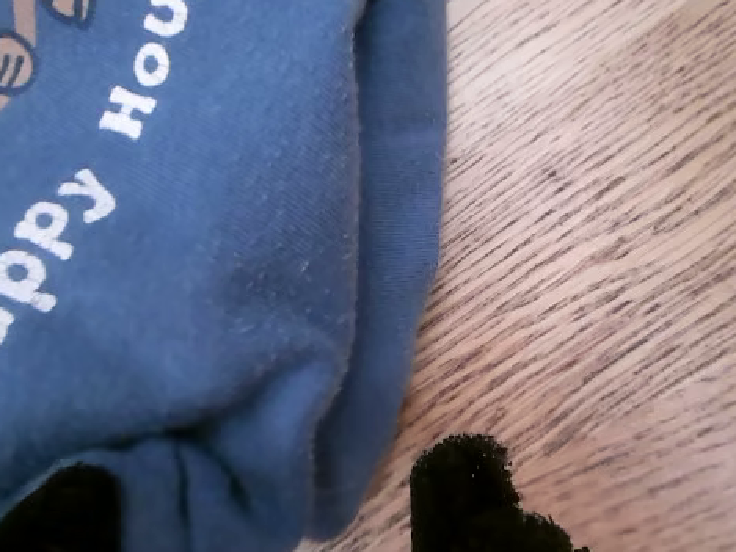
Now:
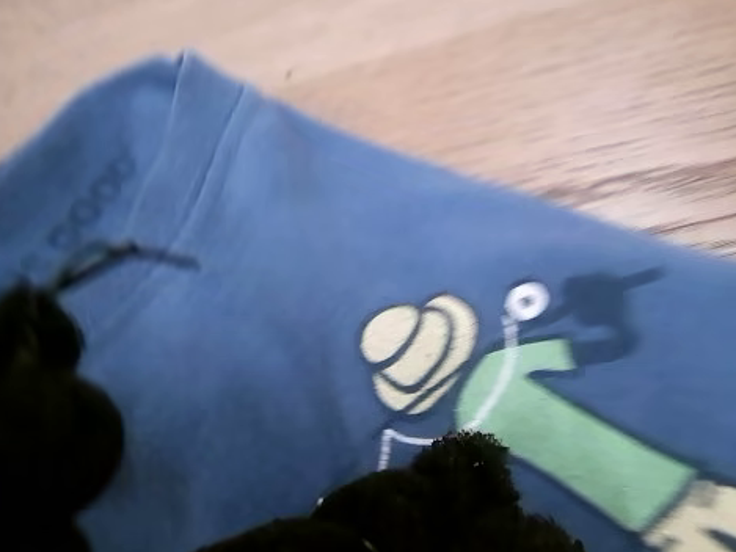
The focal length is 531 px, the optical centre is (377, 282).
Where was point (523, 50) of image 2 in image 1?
out of view
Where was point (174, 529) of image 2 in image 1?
out of view
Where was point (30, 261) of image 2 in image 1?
out of view
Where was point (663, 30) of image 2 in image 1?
out of view
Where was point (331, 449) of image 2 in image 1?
out of view
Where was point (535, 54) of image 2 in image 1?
out of view
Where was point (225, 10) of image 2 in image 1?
out of view
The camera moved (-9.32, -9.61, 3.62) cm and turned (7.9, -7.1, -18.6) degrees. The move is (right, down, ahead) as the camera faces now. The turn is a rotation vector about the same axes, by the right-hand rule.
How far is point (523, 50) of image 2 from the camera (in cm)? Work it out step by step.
Match in image 1: out of view, so can't triangulate
Depth by eye ≈ 17.8 cm
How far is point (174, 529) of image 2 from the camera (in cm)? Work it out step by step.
Match in image 1: out of view, so can't triangulate
Depth by eye ≈ 14.0 cm
